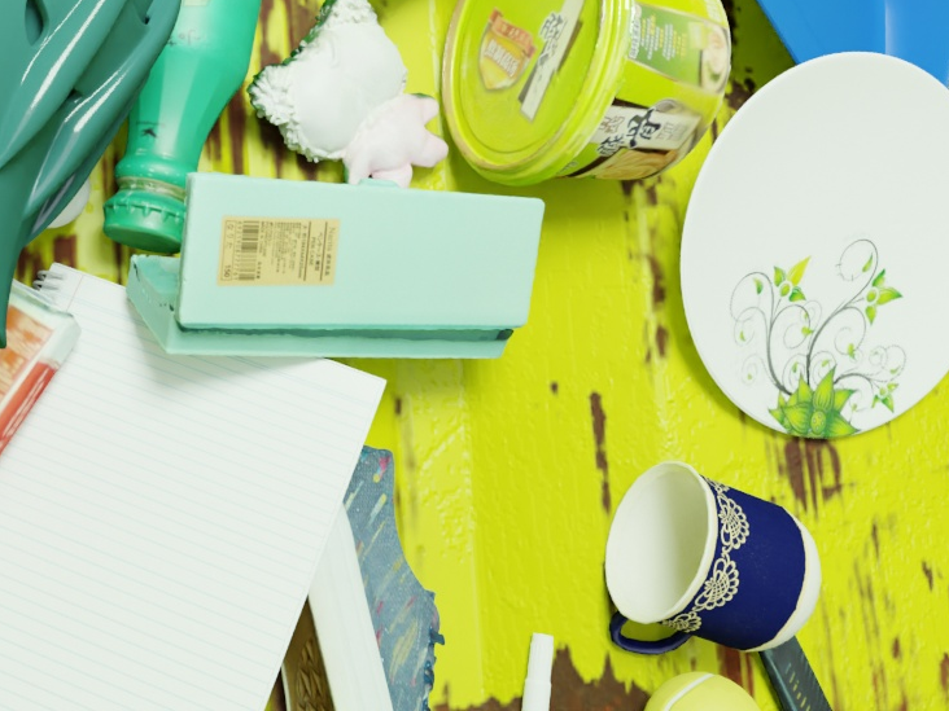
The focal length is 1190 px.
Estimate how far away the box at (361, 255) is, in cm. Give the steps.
Edges: (131, 260), (533, 281)
True span ≈ 19.1 cm
Span in the image = √((533 - 131)² + (281 - 260)²) = 403 px
Distance = focal length × true span / span in the image = 1190 × 19.1 / 403 = 56.4 cm
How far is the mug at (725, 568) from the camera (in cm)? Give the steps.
Edges: (603, 564), (820, 564)
True span ≈ 11.7 cm
Span in the image = 820 - 603 = 217 px
Distance = focal length × true span / span in the image = 1190 × 11.7 / 217 = 64.2 cm
